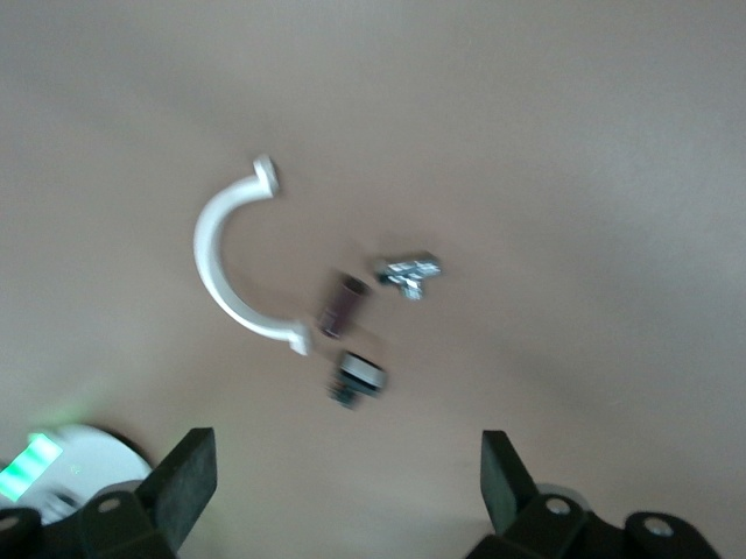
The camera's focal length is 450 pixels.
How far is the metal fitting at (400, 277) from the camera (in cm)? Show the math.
Real size: about 6.1 cm
Endpoints: (377, 280), (440, 273)
Apparent size = sqrt((440 - 377)^2 + (280 - 273)^2) = 63 px
Depth = focal length * real size / apparent size = 450 * 6.1 / 63 = 43.6 cm
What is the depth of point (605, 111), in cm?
37.2
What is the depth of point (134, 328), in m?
0.526
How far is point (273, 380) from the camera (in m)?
0.530
